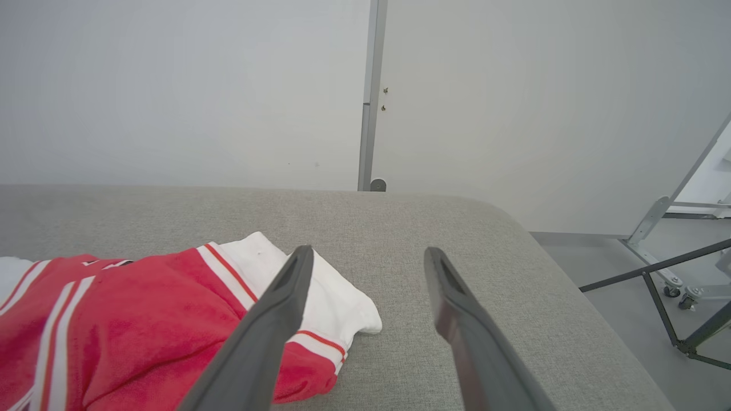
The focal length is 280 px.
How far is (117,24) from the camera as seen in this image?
48.3 centimetres

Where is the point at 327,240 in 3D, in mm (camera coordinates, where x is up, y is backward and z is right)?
(-43, -343, -45)

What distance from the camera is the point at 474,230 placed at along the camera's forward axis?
406 millimetres

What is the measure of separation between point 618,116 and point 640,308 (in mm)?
574

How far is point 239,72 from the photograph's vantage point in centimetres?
55.3

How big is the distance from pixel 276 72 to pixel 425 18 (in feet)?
1.060

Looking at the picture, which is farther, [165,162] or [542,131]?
[542,131]

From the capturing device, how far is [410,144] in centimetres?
74.0

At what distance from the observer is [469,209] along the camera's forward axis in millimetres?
460

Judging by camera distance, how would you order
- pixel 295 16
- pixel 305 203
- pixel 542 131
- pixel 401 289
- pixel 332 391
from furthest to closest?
pixel 542 131, pixel 295 16, pixel 305 203, pixel 401 289, pixel 332 391

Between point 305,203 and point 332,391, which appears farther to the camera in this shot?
point 305,203

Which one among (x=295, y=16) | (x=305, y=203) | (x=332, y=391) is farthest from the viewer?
(x=295, y=16)

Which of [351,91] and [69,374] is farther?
[351,91]

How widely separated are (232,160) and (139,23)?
0.294 metres

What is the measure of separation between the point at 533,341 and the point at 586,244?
1.021 meters

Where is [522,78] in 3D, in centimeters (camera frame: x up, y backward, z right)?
(29.8, -65.9, 37.0)

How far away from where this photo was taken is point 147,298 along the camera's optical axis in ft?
0.586

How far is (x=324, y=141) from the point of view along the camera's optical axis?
64.7 cm

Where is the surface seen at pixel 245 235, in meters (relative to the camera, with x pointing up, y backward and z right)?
(-0.036, -0.333, -0.139)

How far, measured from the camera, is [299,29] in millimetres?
518

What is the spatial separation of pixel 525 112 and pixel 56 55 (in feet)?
3.293

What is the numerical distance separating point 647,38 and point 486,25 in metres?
0.387

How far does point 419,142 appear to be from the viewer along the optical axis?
0.739 meters
